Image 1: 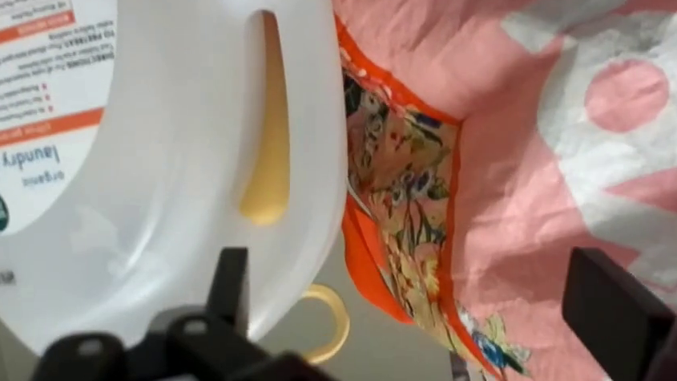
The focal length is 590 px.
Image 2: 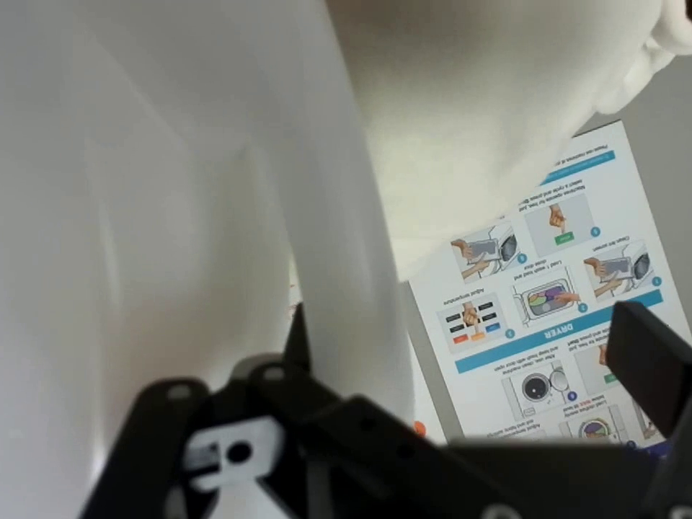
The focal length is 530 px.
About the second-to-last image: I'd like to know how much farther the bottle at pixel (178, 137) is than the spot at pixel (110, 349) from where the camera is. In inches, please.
~3.7 in
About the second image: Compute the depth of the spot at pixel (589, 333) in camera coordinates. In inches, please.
~34.2 in
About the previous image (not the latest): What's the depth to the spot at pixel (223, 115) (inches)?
~8.0 in
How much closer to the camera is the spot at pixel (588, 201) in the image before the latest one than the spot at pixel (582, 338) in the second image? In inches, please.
26.4 in
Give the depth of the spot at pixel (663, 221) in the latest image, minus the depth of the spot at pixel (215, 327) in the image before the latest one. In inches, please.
29.1 in
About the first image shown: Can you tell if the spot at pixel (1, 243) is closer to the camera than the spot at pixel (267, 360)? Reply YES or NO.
NO
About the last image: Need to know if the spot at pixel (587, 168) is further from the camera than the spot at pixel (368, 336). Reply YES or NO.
YES
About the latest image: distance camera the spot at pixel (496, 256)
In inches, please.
~34.3 in
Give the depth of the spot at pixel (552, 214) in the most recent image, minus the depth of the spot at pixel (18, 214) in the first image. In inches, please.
25.9 in
